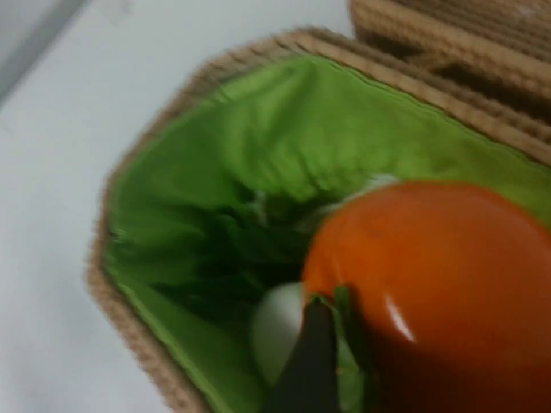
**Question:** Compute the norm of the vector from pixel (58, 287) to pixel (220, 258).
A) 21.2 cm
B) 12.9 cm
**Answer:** A

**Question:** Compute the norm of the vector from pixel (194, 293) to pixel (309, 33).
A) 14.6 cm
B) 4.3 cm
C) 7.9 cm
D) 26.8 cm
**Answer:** A

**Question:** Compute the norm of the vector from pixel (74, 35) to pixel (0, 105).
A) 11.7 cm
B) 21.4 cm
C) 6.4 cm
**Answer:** A

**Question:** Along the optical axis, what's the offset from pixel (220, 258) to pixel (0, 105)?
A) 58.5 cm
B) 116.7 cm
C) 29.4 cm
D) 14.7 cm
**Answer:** C

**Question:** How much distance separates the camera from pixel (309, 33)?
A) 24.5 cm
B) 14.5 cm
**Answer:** A

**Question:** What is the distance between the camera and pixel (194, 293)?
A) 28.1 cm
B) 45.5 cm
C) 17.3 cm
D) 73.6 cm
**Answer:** A

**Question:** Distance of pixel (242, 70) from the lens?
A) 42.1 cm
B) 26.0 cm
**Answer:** B

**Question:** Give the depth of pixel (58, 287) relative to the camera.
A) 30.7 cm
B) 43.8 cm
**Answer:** B

